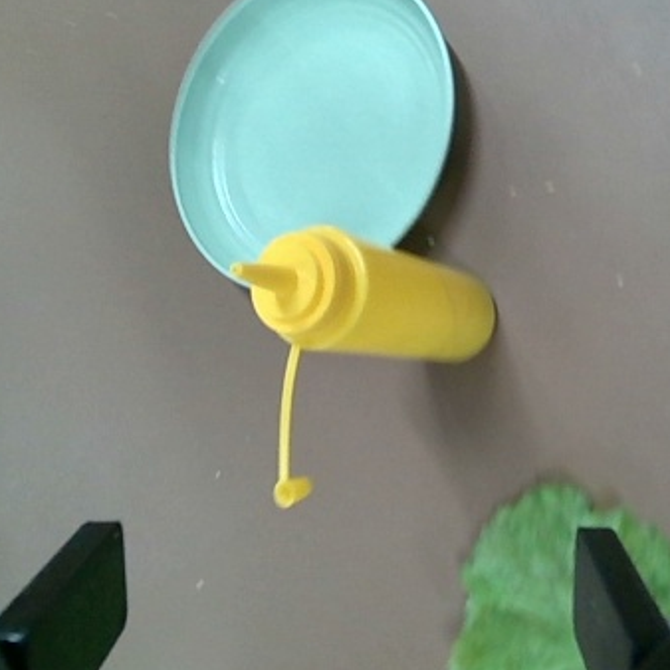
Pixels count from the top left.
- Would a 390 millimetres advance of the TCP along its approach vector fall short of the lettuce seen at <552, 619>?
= No.
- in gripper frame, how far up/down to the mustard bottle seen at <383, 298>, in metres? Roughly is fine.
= up by 0.03
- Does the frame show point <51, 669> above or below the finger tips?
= Below.
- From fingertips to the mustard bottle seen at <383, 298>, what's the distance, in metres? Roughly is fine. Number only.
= 0.14
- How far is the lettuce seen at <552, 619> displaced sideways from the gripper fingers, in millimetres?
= right by 79
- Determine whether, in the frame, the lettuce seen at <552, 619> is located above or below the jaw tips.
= Below.
